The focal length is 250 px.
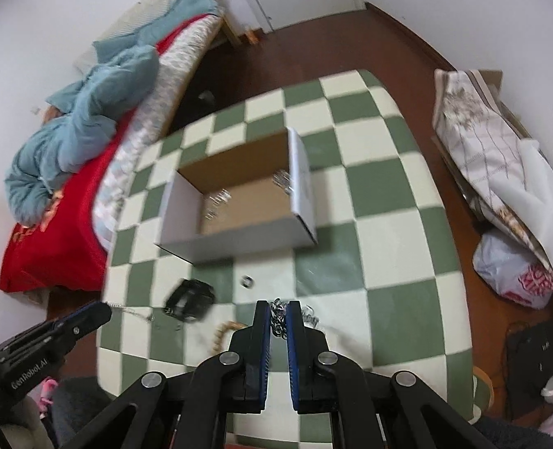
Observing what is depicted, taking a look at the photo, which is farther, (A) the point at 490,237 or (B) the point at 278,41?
(B) the point at 278,41

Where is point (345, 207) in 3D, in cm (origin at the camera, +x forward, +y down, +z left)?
(29.3, -2.1, -8.2)

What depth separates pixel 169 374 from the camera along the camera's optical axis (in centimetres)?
27.7

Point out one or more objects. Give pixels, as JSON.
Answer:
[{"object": "silver chain", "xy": [277, 322]}]

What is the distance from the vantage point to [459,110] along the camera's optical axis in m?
0.506

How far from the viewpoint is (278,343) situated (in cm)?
25.2

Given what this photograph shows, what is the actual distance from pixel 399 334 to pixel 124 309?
1.361 ft

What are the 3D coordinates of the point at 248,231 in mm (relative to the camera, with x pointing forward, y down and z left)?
(256, 7, 28)

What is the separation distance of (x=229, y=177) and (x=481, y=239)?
2.355ft

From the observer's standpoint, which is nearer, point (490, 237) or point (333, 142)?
point (333, 142)

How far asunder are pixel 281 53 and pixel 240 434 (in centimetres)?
193.7

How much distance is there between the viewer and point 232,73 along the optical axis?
1.574 m

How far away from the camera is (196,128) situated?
20.00 inches

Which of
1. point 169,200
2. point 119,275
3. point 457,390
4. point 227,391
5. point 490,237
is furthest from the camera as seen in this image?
point 490,237

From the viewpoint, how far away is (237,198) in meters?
0.362

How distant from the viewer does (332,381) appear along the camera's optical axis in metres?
0.064

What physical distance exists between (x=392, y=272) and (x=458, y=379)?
0.451 ft

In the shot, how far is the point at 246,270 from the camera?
1.001 ft
